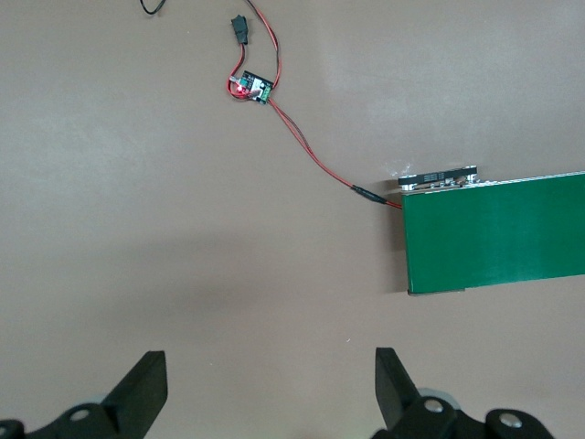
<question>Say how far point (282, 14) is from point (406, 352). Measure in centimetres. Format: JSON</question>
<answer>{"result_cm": 59.1}</answer>
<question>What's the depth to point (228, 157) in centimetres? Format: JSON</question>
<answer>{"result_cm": 57.2}</answer>
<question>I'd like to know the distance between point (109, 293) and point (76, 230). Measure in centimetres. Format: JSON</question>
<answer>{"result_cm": 12.1}</answer>
